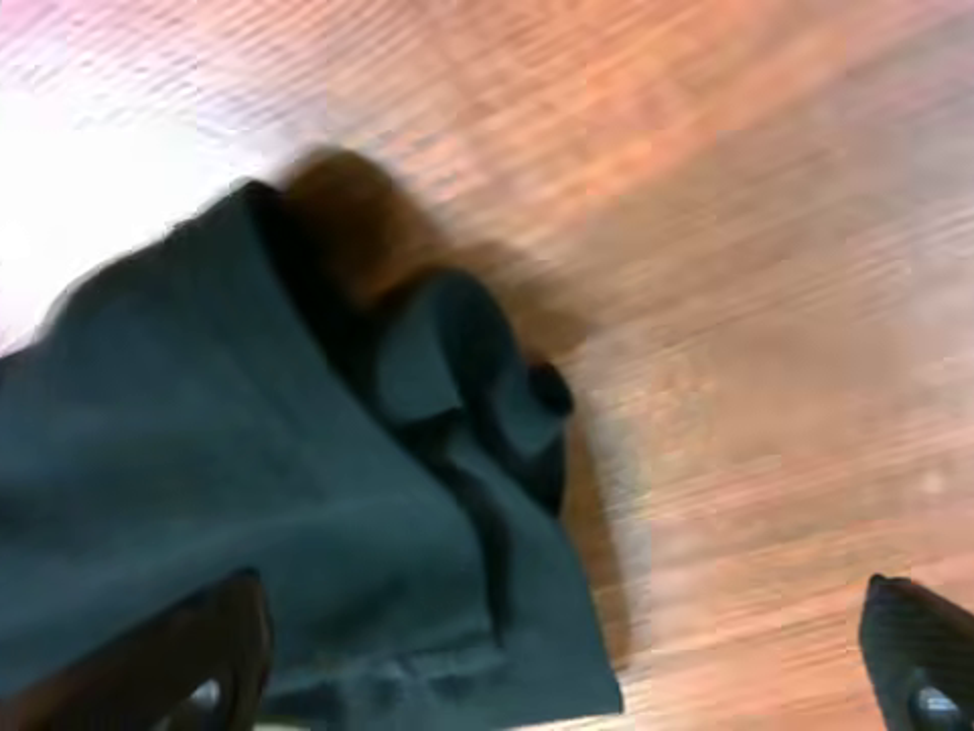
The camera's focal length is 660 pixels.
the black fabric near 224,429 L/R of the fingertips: left
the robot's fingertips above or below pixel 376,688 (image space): above
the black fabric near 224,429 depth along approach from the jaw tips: 4.8 cm
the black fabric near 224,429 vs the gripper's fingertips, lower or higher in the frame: higher
